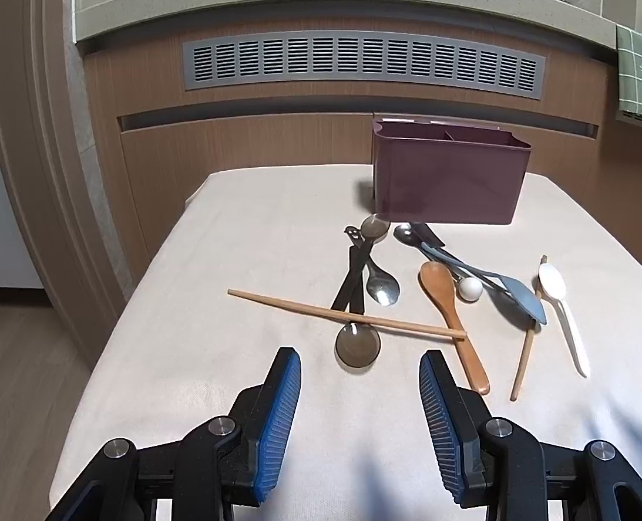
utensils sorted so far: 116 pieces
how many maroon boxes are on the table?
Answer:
there is one maroon box.
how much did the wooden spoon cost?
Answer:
i can't tell its price from the photo.
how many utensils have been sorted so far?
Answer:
116 pieces have been sorted so far.
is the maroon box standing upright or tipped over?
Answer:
it's standing upright.
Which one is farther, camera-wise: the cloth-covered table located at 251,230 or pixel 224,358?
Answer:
It would be the cloth-covered table located at 251,230.
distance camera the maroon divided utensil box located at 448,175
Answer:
It's 38.5 centimeters away.
